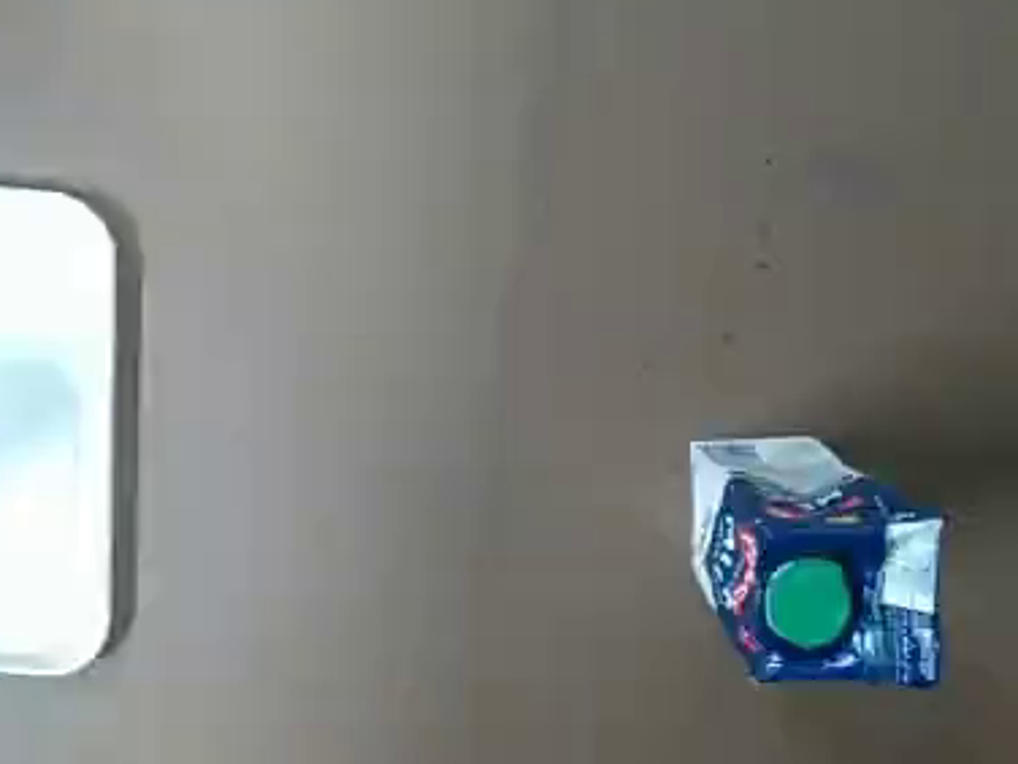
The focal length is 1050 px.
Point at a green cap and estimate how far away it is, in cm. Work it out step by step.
Position in the image: (808, 605)
Endpoints: (808, 559), (808, 648)
Apparent size = 648 - 559 = 89 px
True size ~ 3.5 cm
Depth = focal length * true size / apparent size = 1050 * 3.5 / 89 = 41.3 cm
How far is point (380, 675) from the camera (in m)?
0.60
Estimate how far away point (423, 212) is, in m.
0.57
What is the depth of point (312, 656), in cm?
59.8
